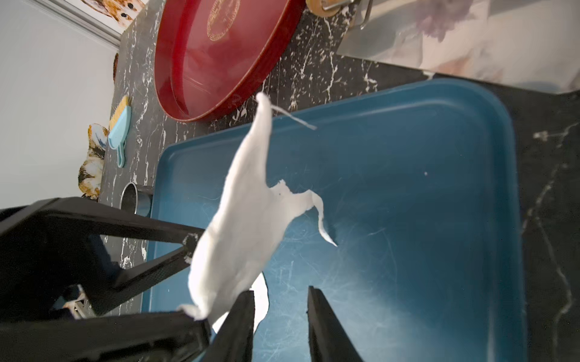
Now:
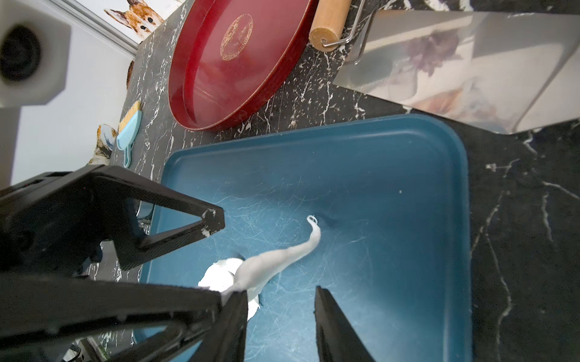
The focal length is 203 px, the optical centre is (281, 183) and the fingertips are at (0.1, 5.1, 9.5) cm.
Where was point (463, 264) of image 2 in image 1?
[511, 256]
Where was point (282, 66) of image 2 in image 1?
[277, 39]
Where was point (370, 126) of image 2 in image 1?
[385, 99]
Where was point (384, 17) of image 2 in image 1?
out of view
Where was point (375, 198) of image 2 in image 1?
[395, 183]
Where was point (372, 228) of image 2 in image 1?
[393, 217]
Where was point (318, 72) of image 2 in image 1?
[318, 43]
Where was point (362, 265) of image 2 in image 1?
[383, 260]
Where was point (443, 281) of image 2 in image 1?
[485, 276]
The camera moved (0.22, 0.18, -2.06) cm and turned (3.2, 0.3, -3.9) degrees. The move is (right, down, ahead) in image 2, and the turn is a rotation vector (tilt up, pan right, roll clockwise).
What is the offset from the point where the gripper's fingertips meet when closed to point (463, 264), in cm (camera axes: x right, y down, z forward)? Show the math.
Same point in image 1: (511, 256)
Lens distortion: small
Corrected for the turn = (511, 256) rotated by (-3.2, -0.3, 3.9) degrees = (508, 284)
Parallax in x = 508 - 463 = 45 px
Pixels from centre = 508 - 281 = 227 px
Depth = (focal length * move right - pixels from centre * move ahead) / parallax = (203 * 0.22 - 227 * (-2.06)) / 45 = (44.66 - (-467.62)) / 45 = 512.28 / 45 = 11.4 cm
Right of the camera ~ 10.3 cm
Down from the camera ~ 4.3 cm
Offset = (right, down, depth) - fingertips = (10.3, 4.3, 11.4) - (0.1, 5.1, 9.5) = (10.2, -0.8, 1.9) cm
Between the fingers? no
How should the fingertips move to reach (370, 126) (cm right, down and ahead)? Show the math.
Same point in image 1: (385, 99)
Lens distortion: small
Corrected for the turn = (385, 99) rotated by (-3.2, -0.3, 3.9) degrees = (387, 119)
Parallax in x = 387 - 370 = 17 px
Pixels from centre = 387 - 281 = 106 px
Depth = (focal length * move right - pixels from centre * move ahead) / parallax = (203 * 0.22 - 106 * (-2.06)) / 17 = (44.66 - (-218.36)) / 17 = 263.02 / 17 = 15.5 cm
Right of the camera ~ 6.8 cm
Down from the camera ~ -4.1 cm
Offset = (right, down, depth) - fingertips = (6.8, -4.1, 15.5) - (0.1, 5.1, 9.5) = (6.7, -9.2, 6.0) cm
Between the fingers? no
